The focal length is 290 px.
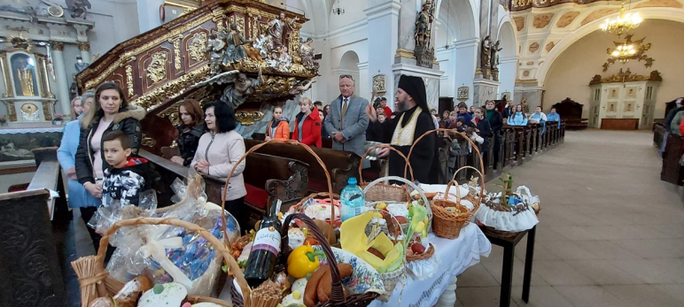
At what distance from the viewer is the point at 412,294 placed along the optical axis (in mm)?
1268

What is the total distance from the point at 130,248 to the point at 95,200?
1960mm

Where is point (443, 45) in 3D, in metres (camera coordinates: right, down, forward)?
(5.56, -5.92, 15.87)

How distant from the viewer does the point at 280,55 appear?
562cm

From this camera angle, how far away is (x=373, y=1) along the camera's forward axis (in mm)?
8284

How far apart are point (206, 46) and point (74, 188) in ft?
11.3

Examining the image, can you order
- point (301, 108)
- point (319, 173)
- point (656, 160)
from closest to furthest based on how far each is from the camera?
point (319, 173)
point (301, 108)
point (656, 160)

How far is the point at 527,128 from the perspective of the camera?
27.0 ft

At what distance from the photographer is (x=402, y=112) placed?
9.41 ft

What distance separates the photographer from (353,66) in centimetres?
1543

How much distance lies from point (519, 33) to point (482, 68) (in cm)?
921

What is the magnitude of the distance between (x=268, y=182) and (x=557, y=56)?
22.6 meters

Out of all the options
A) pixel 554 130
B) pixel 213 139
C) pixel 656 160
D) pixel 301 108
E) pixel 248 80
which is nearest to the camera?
pixel 213 139

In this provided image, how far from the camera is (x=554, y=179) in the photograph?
6.08m

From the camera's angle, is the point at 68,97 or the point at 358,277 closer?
the point at 358,277

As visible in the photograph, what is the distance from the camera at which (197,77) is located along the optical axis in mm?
5086

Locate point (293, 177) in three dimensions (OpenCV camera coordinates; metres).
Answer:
(-0.43, 0.21, 2.55)

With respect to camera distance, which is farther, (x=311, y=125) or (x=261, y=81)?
(x=261, y=81)

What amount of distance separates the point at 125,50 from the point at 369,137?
4560mm

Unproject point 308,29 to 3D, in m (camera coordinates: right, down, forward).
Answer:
(-1.73, -6.45, 15.03)

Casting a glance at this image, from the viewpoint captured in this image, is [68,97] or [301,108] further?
[68,97]

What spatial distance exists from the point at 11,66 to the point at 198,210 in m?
11.2

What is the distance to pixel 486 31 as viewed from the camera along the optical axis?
1194 centimetres
